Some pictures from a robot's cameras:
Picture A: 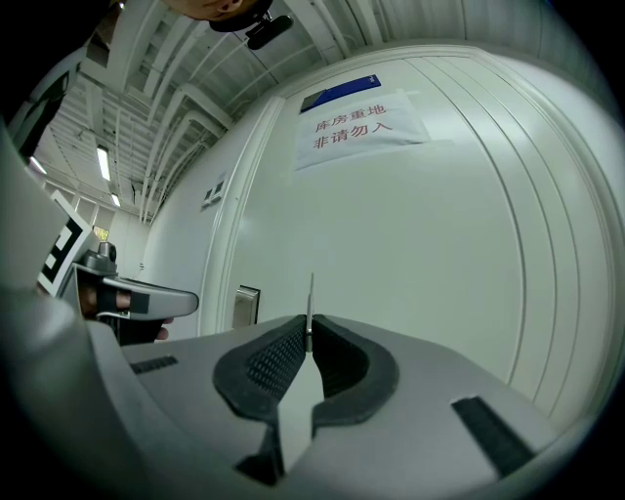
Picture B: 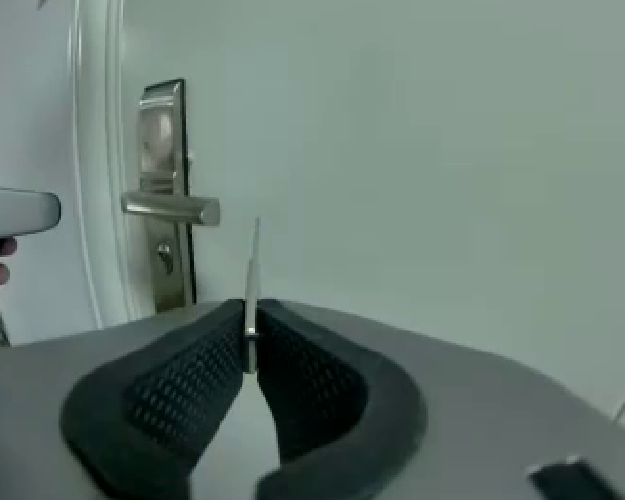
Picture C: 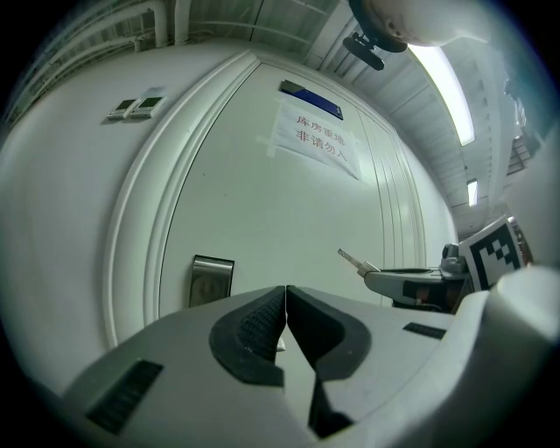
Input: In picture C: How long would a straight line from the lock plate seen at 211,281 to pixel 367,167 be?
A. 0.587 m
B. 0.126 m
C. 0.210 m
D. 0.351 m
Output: A. 0.587 m
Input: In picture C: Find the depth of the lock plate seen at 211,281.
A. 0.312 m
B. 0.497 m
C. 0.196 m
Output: C. 0.196 m
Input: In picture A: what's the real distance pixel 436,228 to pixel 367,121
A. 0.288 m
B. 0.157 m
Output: A. 0.288 m
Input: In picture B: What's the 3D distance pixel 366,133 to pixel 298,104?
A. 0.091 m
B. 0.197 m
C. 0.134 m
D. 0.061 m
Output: D. 0.061 m
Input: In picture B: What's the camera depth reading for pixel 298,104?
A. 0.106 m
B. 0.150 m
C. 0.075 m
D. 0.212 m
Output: D. 0.212 m
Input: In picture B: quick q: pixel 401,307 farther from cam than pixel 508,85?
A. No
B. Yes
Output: B. Yes
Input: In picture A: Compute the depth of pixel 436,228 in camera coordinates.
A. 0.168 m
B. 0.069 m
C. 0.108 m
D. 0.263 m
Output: A. 0.168 m
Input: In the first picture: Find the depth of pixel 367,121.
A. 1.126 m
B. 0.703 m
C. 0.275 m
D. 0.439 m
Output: C. 0.275 m
